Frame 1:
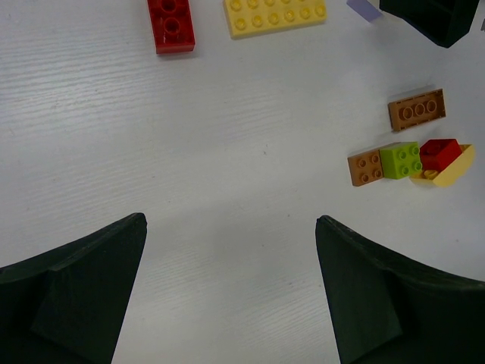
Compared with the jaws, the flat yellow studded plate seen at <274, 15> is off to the right.
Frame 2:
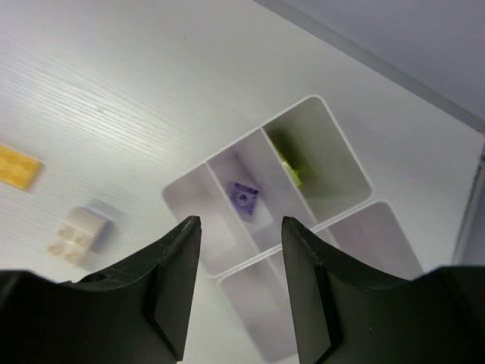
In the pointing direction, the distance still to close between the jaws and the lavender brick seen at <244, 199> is 0.119 m.
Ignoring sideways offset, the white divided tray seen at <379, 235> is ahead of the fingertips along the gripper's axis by 0.055 m.
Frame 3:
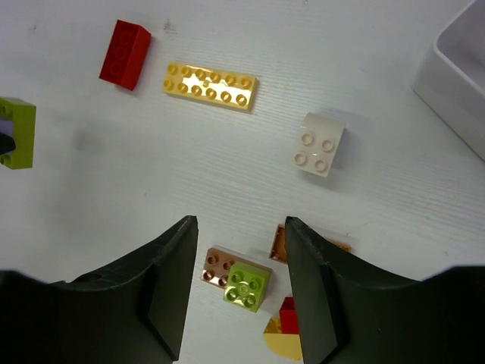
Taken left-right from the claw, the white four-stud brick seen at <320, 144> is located 0.060 m right.
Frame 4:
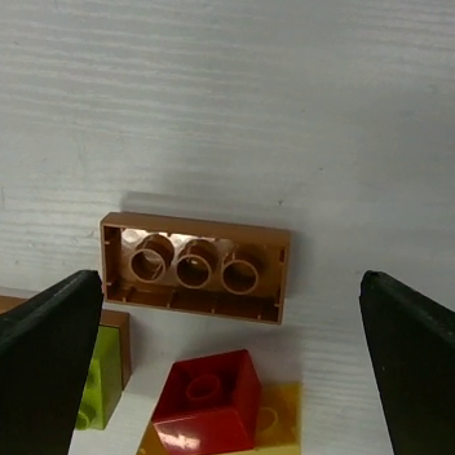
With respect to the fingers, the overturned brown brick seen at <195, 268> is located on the left.
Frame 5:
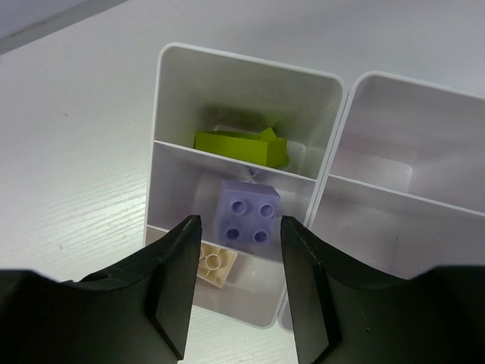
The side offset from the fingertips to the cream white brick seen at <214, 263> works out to 0.021 m left.
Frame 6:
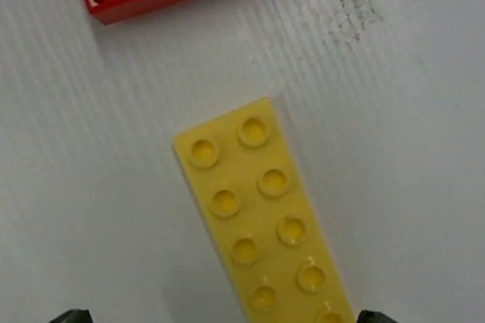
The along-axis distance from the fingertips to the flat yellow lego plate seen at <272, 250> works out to 0.030 m.
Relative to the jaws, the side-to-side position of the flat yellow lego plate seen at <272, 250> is 0.015 m right.
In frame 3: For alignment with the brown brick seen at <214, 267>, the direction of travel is left.
